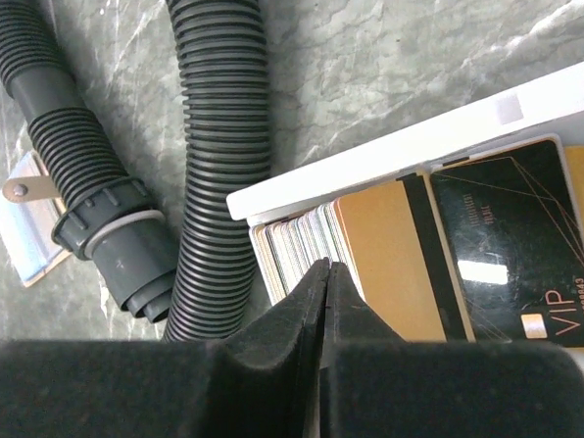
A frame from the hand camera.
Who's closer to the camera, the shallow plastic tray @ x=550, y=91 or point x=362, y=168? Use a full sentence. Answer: From the camera's viewpoint, the closer of the shallow plastic tray @ x=550, y=91 and point x=362, y=168 is the shallow plastic tray @ x=550, y=91.
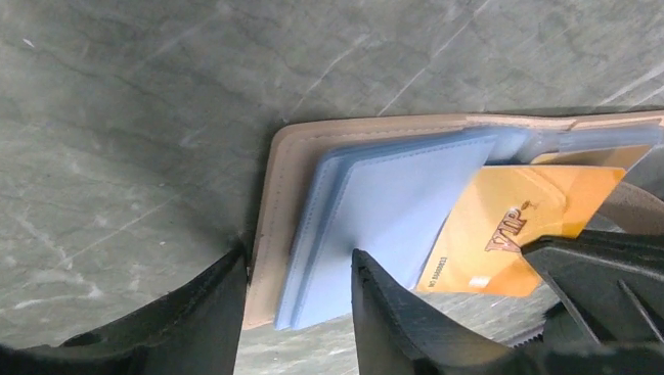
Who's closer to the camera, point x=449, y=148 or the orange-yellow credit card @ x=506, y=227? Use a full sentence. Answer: From the camera's viewpoint, the closer of point x=449, y=148 and the orange-yellow credit card @ x=506, y=227 is point x=449, y=148.
